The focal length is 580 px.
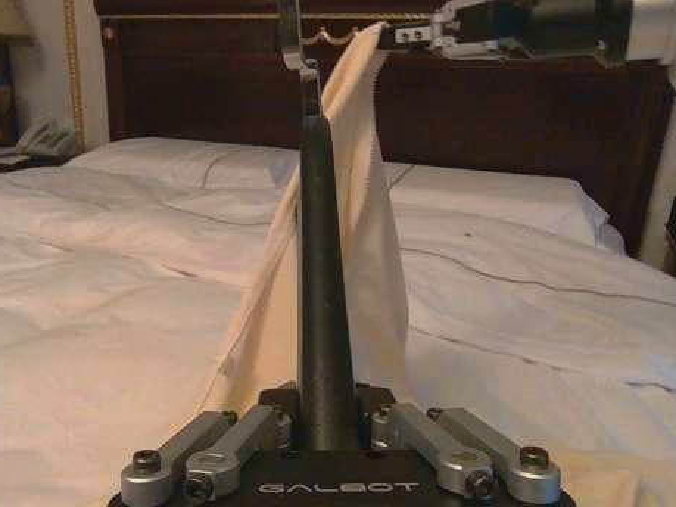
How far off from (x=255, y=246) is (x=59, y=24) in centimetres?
186.0

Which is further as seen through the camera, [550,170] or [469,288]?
[550,170]

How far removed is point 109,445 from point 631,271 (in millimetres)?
853

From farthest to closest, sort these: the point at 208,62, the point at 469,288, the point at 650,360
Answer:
the point at 208,62, the point at 469,288, the point at 650,360

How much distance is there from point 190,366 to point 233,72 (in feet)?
5.081

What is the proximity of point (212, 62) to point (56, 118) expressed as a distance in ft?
2.886

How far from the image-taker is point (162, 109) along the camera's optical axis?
2195 millimetres

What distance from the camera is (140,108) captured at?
222.6 centimetres

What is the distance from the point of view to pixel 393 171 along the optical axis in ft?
5.574

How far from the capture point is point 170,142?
6.725 feet

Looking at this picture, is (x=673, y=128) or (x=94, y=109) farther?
(x=94, y=109)

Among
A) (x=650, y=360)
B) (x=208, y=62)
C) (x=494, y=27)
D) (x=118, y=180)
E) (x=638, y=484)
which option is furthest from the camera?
(x=208, y=62)

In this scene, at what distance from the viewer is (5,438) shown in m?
0.558

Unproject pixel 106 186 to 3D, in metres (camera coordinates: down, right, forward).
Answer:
(-0.175, -0.602, 1.468)

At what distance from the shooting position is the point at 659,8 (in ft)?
1.273

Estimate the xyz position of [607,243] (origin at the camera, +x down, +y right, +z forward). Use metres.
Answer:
(-0.022, 0.638, 1.435)

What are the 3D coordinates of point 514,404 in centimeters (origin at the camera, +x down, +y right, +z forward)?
(17.8, 20.6, 69.6)

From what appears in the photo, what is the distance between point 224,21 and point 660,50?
6.022ft

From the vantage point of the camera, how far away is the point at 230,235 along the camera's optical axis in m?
1.098

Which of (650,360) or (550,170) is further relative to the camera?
(550,170)

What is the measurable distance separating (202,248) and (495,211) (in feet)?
2.340

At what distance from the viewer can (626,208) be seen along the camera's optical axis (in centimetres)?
174.6

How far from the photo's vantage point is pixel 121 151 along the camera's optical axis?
1907mm
